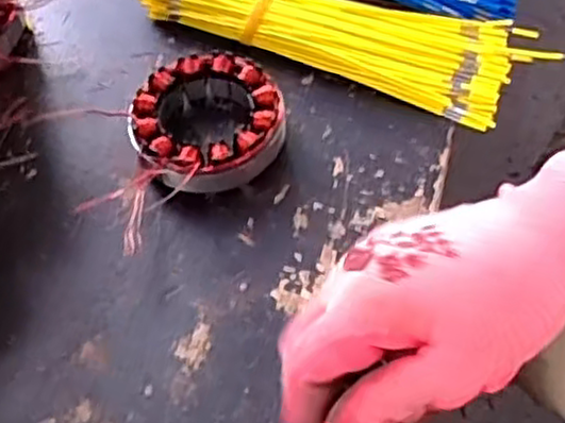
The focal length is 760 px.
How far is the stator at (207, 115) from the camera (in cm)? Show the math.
Edge pixels: (127, 123), (287, 123)
Real size ≈ 9.4 cm
Size in pixels = 287 − 127 = 160 px
Distance = focal length × real size ÷ size in pixels = 760 × 9.4 ÷ 160 = 44.6 cm
